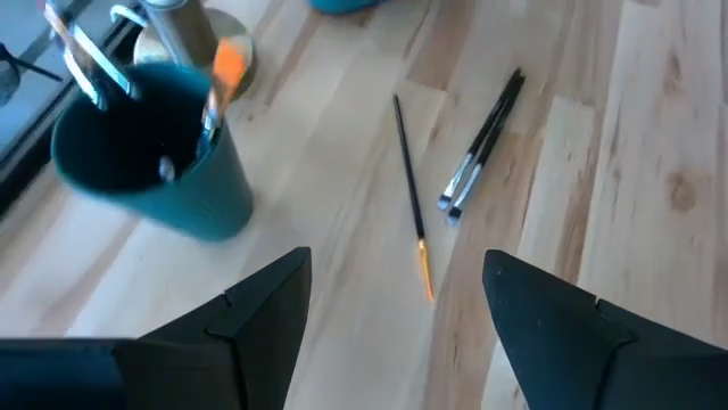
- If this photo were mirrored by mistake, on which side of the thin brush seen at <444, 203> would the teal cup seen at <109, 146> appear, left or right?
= right
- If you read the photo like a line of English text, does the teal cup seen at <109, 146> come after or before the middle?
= before
